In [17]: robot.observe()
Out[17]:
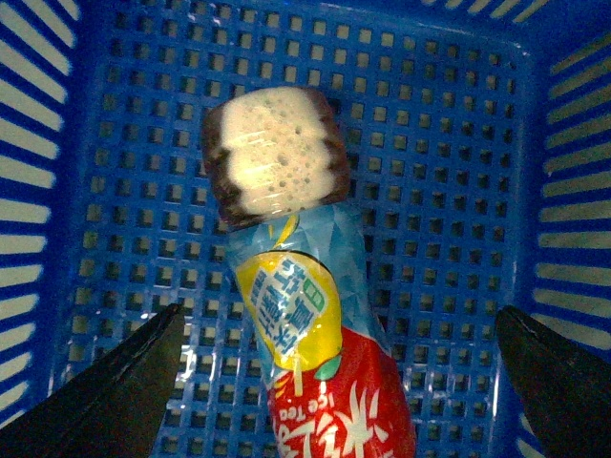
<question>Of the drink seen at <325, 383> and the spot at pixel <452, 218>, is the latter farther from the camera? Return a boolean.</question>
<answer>True</answer>
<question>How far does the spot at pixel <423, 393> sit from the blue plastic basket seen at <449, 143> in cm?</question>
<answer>15.1</answer>
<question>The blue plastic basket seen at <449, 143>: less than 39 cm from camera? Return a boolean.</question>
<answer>True</answer>
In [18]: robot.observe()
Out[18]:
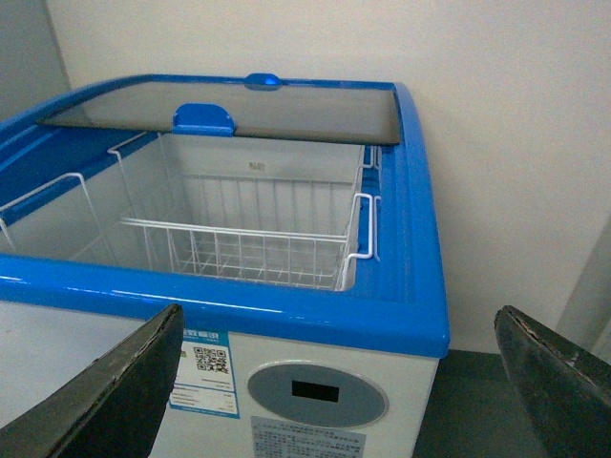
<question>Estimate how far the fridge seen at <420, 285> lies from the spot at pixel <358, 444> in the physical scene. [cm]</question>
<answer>15.8</answer>
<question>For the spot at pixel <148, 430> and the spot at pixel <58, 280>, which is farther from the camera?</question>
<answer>spot at pixel <58, 280></answer>
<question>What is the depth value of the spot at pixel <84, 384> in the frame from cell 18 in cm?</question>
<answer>6.9</answer>
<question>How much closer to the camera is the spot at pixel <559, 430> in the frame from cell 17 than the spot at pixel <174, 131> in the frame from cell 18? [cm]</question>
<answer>43.3</answer>
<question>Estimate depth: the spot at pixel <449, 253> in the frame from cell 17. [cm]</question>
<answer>23.1</answer>
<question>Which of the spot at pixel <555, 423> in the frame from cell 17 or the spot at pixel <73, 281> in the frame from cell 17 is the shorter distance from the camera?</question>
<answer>spot at pixel <555, 423> in the frame from cell 17</answer>
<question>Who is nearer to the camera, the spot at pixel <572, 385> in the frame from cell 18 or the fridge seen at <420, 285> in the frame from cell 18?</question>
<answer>spot at pixel <572, 385> in the frame from cell 18</answer>
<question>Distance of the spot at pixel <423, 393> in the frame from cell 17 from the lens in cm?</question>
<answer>22.4</answer>
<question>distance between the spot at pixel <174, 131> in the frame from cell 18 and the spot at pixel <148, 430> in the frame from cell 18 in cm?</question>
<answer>48.8</answer>
